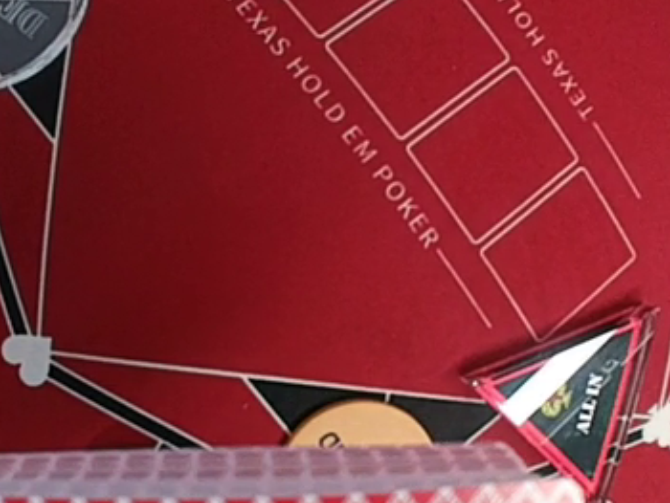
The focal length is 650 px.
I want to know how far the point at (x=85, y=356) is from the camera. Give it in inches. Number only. 6.8
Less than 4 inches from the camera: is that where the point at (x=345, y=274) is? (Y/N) N
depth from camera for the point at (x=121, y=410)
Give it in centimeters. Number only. 17.4
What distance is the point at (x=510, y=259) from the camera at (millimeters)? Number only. 192
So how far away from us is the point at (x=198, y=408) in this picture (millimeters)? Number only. 178
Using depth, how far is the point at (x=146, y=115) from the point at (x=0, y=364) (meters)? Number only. 0.083
